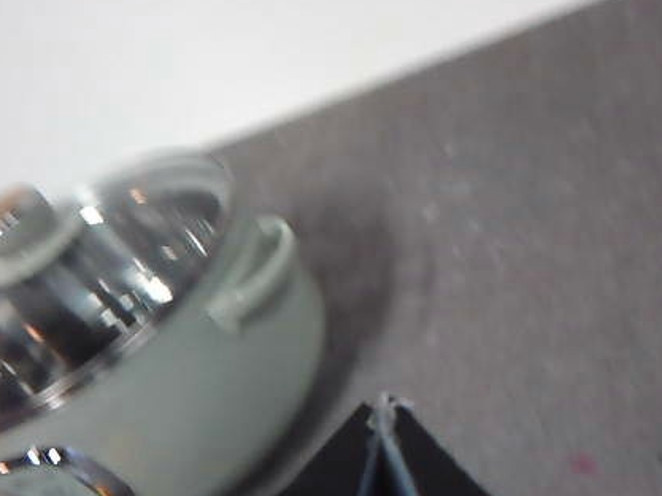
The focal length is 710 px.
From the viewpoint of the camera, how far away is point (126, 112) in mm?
853

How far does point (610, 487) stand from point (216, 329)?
214 millimetres

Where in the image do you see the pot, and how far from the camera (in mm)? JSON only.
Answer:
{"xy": [138, 380], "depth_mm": 372}

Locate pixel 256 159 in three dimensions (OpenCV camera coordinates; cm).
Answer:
(-7.9, -9.4, 78.3)

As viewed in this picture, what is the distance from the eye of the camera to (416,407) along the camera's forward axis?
1.382 ft

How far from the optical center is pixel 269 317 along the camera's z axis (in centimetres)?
41.0

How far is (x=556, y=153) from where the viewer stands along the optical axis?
1.764 ft

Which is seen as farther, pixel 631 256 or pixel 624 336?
pixel 631 256

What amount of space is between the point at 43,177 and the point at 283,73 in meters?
0.348

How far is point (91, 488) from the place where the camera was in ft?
1.248

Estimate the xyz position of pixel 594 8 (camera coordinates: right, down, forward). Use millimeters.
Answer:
(252, -229, 682)

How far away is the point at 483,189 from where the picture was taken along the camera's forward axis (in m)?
0.549

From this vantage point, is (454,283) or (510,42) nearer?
(454,283)

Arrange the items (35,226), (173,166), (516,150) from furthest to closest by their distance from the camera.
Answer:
(516,150)
(173,166)
(35,226)

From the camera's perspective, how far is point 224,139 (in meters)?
0.858

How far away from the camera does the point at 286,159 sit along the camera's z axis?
0.750 metres

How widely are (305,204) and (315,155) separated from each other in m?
0.082

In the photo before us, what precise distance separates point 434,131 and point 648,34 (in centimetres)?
19.8
